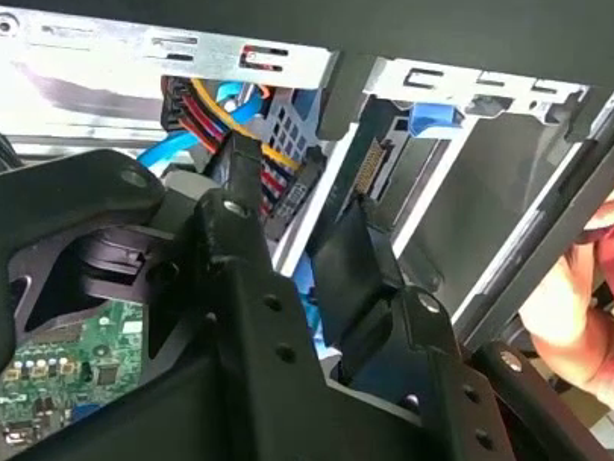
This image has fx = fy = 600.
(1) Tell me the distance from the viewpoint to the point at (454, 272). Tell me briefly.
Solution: Approximately 11.2 inches.
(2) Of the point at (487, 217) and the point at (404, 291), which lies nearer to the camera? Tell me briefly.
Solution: That's the point at (404, 291).
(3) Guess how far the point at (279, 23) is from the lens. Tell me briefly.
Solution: Estimated at 5.1 inches.
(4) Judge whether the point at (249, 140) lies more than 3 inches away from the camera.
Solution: Yes
